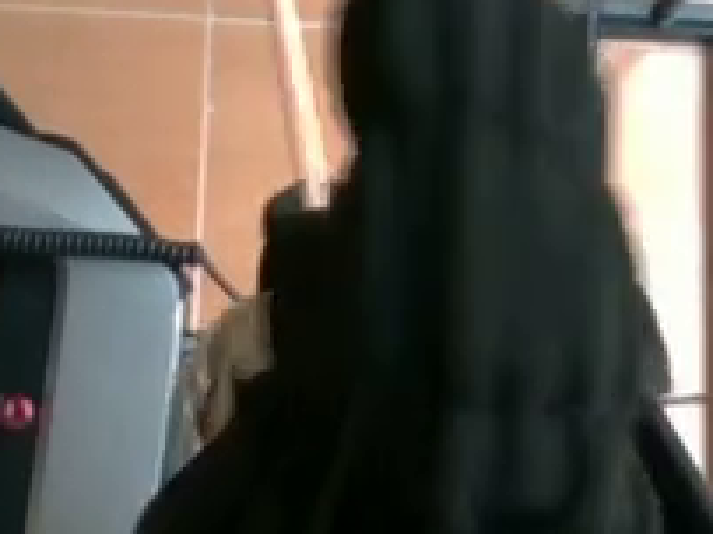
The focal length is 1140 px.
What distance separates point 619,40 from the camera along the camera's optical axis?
4.154ft

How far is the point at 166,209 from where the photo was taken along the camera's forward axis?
1.208 metres

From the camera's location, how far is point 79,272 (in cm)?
94.3

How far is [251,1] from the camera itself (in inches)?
49.67

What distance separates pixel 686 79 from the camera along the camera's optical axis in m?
1.251

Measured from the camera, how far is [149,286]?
3.103 ft

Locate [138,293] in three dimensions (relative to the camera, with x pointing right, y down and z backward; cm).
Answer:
(-17.9, 2.4, -94.4)

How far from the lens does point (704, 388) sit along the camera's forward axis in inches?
46.37

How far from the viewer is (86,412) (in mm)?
920

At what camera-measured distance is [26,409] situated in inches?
35.92
